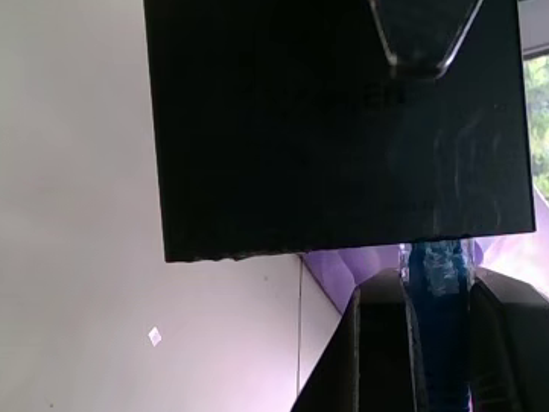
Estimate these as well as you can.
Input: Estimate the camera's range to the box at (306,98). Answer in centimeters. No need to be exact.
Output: 8 centimeters
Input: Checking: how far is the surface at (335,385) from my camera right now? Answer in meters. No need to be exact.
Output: 0.07 meters
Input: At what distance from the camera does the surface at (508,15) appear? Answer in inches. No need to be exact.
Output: 3 inches
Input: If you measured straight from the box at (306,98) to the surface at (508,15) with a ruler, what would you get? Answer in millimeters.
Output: 29 millimeters
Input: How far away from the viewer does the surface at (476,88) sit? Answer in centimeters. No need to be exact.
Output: 8 centimeters
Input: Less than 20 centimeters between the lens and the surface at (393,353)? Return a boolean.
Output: True
